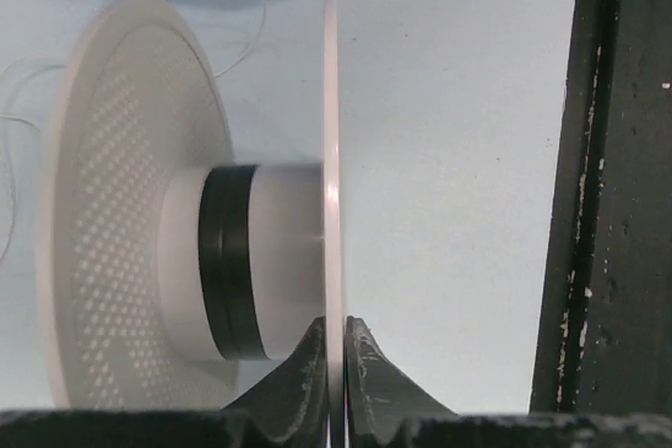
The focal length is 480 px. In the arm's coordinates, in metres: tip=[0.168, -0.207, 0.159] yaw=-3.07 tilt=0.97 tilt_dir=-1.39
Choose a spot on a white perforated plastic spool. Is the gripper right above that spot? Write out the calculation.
White perforated plastic spool: pixel (139, 118)
Where the gripper would land: (380, 318)
Error right in the picture ≈ -0.066 m
Error up in the picture ≈ 0.070 m
Picture right, in the arm's axes = (cos(yaw), sin(yaw)) = (cos(-3.07), sin(-3.07)) = (-0.997, -0.072)
Picture up, in the arm's axes = (-sin(yaw), cos(yaw)) = (0.072, -0.997)
Move = error right · picture right + error up · picture up = -0.066 · (-0.997, -0.072) + 0.070 · (0.072, -0.997) = (0.071, -0.065) m
Target = tip + move = (0.168, -0.207) + (0.071, -0.065) = (0.239, -0.272) m
Length of the move = √(0.071² + (-0.065)²) = 0.096 m
Lined up (within 0.02 m)? 0.096 ≥ 0.02, so no
